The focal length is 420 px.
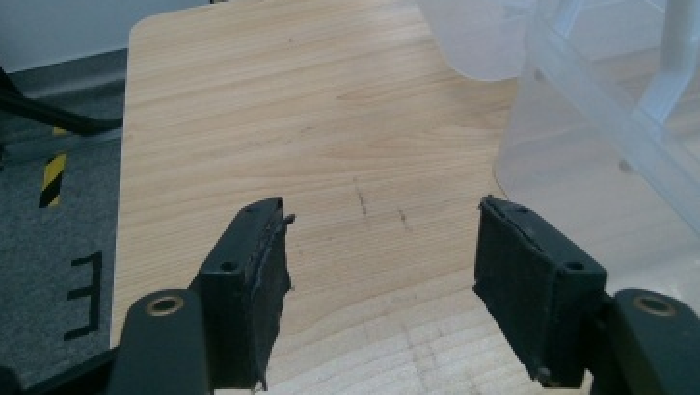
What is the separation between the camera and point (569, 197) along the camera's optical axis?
9.53 inches

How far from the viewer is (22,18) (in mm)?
1169

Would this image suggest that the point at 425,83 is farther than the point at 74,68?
No

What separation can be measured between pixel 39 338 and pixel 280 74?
83.3cm

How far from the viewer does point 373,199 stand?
0.318 meters

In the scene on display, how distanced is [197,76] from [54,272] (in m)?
0.840

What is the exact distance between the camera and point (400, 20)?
0.556 meters

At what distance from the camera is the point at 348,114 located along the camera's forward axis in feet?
1.319

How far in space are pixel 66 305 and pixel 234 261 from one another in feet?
3.507

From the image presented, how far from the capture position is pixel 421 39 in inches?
20.75

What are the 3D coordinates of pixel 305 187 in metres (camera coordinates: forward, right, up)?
(0.315, -0.034, 0.007)

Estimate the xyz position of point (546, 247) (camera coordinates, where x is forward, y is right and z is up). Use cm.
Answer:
(7.7, 3.6, -0.9)

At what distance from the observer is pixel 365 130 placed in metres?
0.386

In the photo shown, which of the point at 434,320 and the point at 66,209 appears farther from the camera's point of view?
the point at 66,209

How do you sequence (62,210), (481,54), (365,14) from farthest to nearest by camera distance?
(62,210) > (365,14) > (481,54)

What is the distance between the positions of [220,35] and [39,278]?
0.834 metres

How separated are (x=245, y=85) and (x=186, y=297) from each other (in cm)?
37.7

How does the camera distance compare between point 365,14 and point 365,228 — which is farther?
point 365,14

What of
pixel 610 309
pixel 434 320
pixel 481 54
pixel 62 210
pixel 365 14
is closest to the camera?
pixel 610 309

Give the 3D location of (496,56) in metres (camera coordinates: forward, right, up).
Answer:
(0.362, 0.125, 0.120)

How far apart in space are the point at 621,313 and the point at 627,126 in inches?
5.51

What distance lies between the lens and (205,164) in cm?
31.6

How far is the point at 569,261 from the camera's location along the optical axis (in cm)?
7.3
